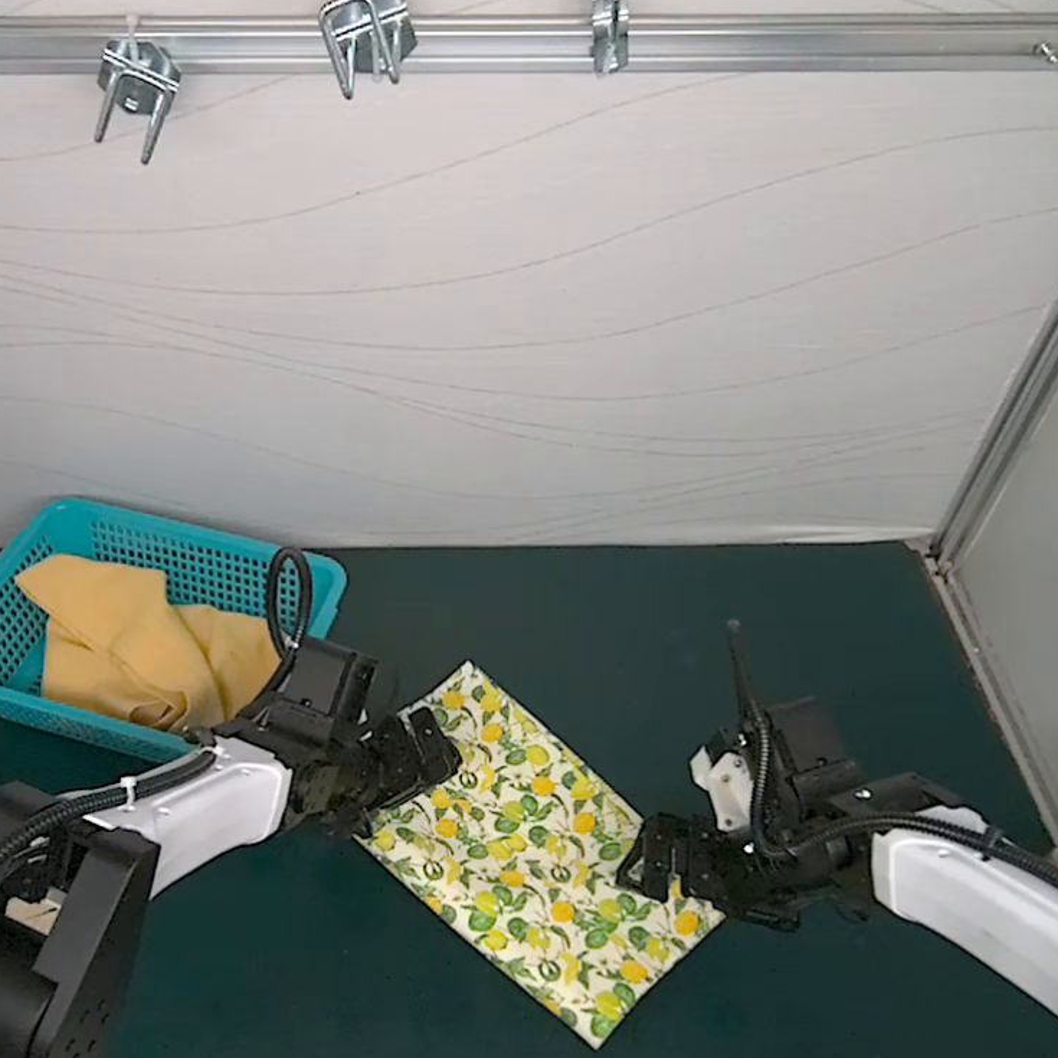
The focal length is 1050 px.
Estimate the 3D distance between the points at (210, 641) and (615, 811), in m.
0.445
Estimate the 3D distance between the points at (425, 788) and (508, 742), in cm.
22.6
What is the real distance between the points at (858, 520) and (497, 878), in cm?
65.4
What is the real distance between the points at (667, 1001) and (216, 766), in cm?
48.0
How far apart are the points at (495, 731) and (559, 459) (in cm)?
37.2
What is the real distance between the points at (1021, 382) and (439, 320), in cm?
61.3
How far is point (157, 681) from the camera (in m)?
1.031
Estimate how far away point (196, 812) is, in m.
0.592
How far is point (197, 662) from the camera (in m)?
1.073
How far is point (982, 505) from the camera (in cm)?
120.6
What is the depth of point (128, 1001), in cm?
53.4
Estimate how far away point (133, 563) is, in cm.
116.5
